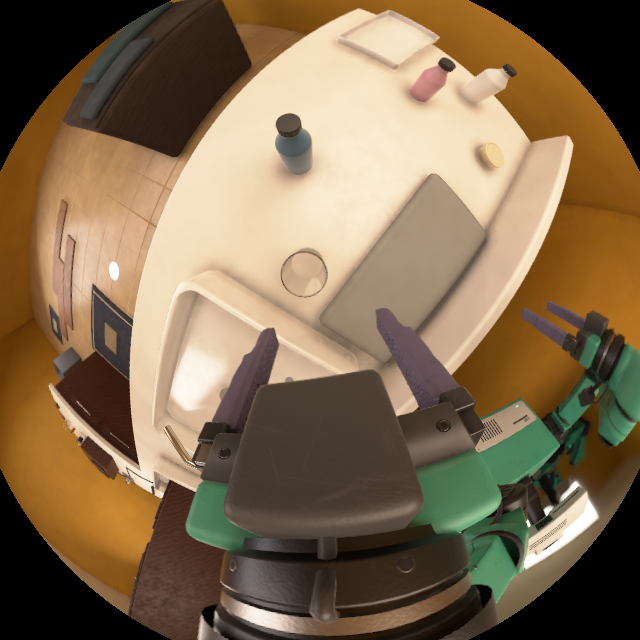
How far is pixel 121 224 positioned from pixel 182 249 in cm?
164.8

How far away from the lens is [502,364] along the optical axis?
2.889 ft

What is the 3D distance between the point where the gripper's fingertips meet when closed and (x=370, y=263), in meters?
0.30

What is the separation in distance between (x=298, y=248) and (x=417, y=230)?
26.1 centimetres

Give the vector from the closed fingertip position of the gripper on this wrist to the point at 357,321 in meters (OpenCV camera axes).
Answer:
(0.080, -0.003, 0.305)

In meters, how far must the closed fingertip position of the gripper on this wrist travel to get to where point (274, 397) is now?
0.12

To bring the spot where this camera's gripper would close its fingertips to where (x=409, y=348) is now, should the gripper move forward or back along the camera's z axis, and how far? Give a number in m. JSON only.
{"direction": "back", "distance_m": 0.064}

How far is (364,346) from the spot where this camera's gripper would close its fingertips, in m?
0.35

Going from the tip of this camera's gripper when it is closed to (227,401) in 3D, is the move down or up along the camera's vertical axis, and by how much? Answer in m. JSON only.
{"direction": "down", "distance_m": 0.033}

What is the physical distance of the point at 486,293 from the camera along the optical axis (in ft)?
1.13

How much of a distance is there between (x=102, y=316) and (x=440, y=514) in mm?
2728

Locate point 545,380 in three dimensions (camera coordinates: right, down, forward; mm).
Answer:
(1102, 296, 583)

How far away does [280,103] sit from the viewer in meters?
0.29

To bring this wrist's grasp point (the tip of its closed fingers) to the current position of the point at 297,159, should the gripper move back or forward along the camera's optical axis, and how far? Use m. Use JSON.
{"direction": "forward", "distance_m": 0.111}

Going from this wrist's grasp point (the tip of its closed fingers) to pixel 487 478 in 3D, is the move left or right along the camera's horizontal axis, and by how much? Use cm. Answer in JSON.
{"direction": "right", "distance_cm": 3.5}

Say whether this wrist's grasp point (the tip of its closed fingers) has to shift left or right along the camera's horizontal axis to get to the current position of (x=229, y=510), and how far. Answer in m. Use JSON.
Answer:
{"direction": "left", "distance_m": 0.019}

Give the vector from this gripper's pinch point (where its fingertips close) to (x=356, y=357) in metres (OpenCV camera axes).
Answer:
(0.092, 0.094, 0.386)

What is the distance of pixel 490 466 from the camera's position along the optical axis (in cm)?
27.7

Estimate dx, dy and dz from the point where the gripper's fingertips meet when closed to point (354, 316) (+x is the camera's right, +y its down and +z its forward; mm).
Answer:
(72, -14, 300)

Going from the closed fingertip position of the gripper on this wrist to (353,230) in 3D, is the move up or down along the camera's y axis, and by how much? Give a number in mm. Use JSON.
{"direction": "up", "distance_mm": 199}
